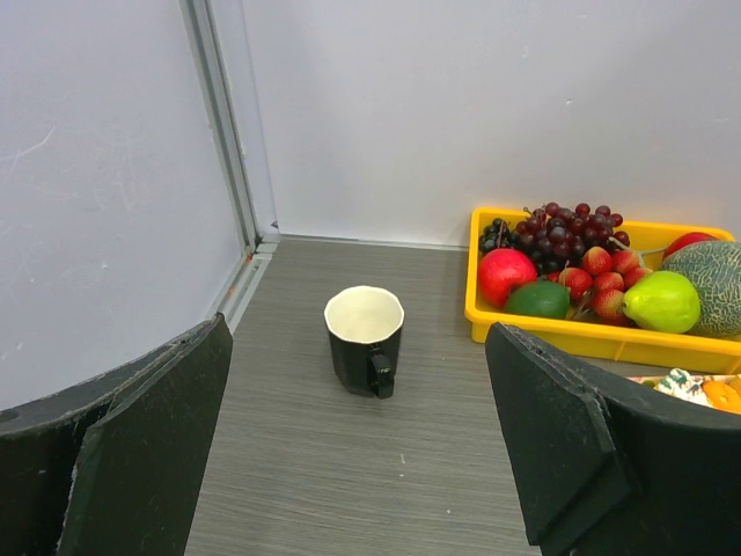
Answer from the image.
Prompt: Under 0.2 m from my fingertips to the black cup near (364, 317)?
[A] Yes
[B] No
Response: B

